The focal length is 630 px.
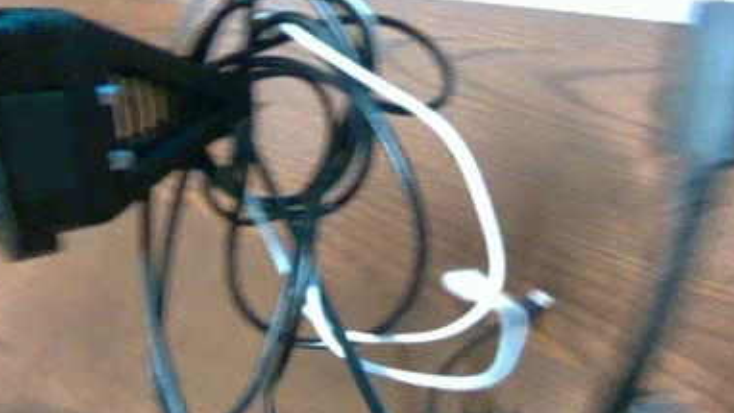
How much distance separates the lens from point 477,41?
622 mm

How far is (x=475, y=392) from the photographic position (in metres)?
0.372

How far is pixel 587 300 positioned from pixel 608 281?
0.020 metres

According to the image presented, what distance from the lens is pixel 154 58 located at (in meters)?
0.220

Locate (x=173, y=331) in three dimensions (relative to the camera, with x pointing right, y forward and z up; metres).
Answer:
(-0.147, 0.490, -0.097)

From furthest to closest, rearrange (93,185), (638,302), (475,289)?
(475,289) > (638,302) > (93,185)

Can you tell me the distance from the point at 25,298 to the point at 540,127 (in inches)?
18.60

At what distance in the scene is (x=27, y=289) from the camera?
58.4 centimetres

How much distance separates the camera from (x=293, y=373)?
42.7cm

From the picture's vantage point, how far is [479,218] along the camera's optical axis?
466 millimetres

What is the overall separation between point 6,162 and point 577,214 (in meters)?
0.361

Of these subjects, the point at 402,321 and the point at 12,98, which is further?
the point at 402,321

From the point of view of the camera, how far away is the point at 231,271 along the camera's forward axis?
514 mm

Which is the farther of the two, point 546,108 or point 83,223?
point 546,108

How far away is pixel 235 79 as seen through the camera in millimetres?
252

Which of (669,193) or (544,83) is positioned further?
(544,83)

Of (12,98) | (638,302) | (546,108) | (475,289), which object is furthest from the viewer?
(546,108)

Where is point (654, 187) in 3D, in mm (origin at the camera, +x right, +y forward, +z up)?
(207, 432, 14)

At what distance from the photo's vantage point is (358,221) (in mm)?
505

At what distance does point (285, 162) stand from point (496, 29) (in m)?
0.247

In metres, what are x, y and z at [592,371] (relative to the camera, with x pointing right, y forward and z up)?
(0.136, 0.356, -0.099)

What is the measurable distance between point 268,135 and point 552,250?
1.039 feet

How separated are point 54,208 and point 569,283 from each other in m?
0.314
